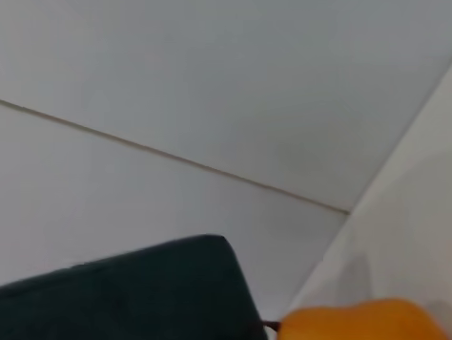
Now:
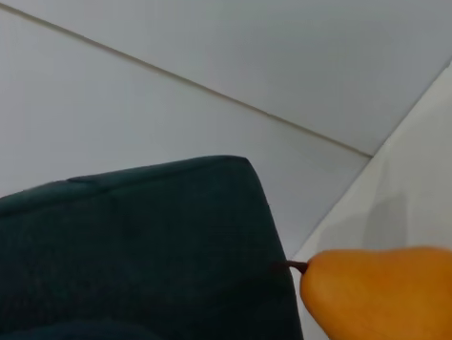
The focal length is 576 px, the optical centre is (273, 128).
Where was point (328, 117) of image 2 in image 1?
[309, 181]
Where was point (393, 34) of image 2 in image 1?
[359, 104]
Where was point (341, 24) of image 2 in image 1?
[312, 98]
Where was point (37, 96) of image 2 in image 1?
[43, 180]
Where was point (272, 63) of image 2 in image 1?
[253, 136]
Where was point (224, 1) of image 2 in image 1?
[206, 86]
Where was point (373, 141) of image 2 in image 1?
[349, 199]
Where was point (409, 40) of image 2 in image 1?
[374, 109]
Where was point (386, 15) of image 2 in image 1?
[351, 89]
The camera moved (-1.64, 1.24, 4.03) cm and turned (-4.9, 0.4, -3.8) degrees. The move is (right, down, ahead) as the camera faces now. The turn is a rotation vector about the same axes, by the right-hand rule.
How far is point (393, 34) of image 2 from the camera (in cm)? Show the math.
Match in image 1: (359, 104)
Lens distortion: small
Corrected for the turn = (359, 104) rotated by (4.9, -0.4, 3.8) degrees = (359, 60)
Shift in x = 359 − 393 = -34 px
Pixels from centre = 359 − 273 = 86 px
Depth = (focal length × move right − pixels from centre × move ahead) ÷ shift = (576 × (-1.64) − 86 × 4.03) ÷ (-34) = (-944.64 − 346.58) ÷ (-34) = -1291.22 ÷ (-34) = 38.0 cm
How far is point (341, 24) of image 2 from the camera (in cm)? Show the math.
Match in image 1: (312, 98)
Lens distortion: small
Corrected for the turn = (312, 98) rotated by (4.9, -0.4, 3.8) degrees = (312, 51)
Shift in x = 312 − 341 = -29 px
Pixels from centre = 312 − 273 = 39 px
Depth = (focal length × move right − pixels from centre × move ahead) ÷ shift = (576 × (-1.64) − 39 × 4.03) ÷ (-29) = (-944.64 − 157.17) ÷ (-29) = -1101.81 ÷ (-29) = 38.0 cm
